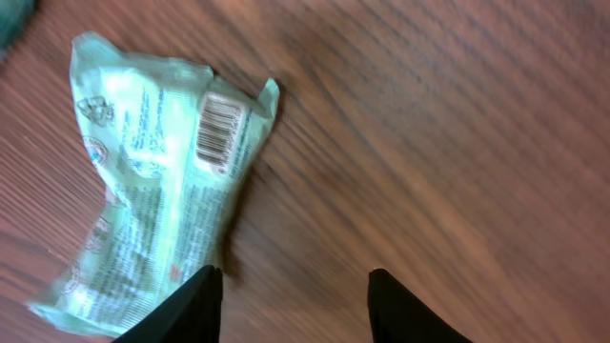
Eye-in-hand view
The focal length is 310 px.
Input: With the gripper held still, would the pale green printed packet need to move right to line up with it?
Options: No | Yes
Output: Yes
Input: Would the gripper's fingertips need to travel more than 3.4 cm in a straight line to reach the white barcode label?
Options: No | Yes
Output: Yes
